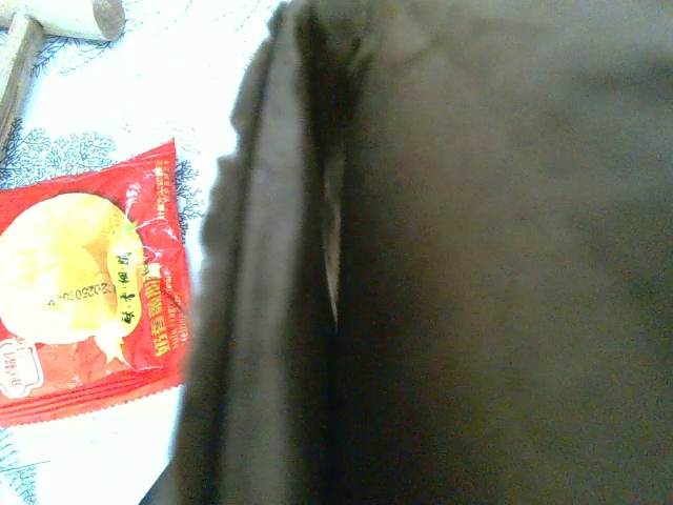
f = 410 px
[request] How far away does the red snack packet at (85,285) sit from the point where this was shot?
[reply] 159 mm.
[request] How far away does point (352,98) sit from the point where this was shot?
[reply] 198 mm.
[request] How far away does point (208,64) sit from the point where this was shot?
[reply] 205 mm.
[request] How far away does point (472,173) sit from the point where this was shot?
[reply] 177 mm.
